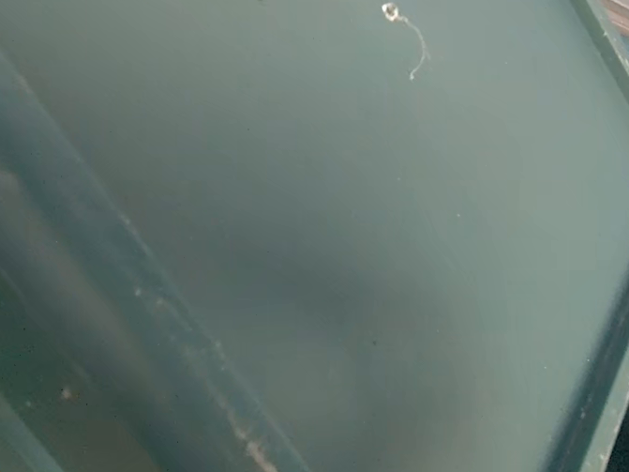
please estimate depth for the surface at (544, 163) 167 millimetres
Would you say the surface at (161, 54) sits under 60 millimetres away from the camera? Return a boolean. false
Is it the surface at (326, 200) or the surface at (47, 20) that's closer to the camera? the surface at (47, 20)
camera to the surface at (71, 349) distance pls 96 millimetres
distance from camera to the surface at (504, 39)? 167 millimetres
What's the camera's distance to the surface at (497, 90)? 161 millimetres
